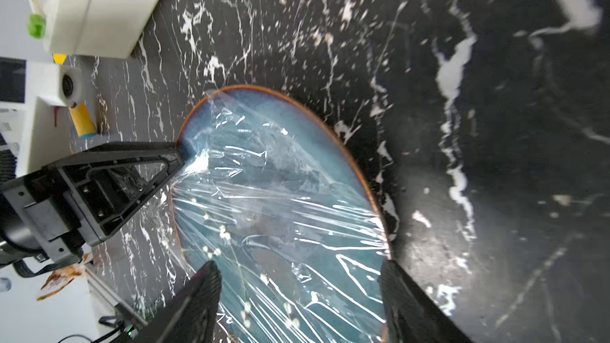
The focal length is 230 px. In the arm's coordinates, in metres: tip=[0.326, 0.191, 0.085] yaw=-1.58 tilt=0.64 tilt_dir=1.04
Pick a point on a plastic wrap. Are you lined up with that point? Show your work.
Plastic wrap: pixel (271, 201)
Where the gripper would land, going straight down: (346, 222)
Offset right in the image ≈ -0.062 m
Offset up in the image ≈ -0.004 m
Image right, in the arm's axes = (cos(yaw), sin(yaw)) = (cos(-1.58), sin(-1.58)) = (-0.009, -1.000)
Image up, in the arm's axes = (-sin(yaw), cos(yaw)) = (1.000, -0.009)
Move = offset right × image right + offset up × image up = -0.062 × (-0.009, -1.000) + (-0.004) × (1.000, -0.009) = (-0.003, 0.062) m
New position = tip + move = (0.326, 0.191) + (-0.003, 0.062) = (0.323, 0.253) m
Distance to move = √((-0.003)² + 0.062²) = 0.062 m
Lined up (within 0.02 m)? 0.062 ≥ 0.02, so no
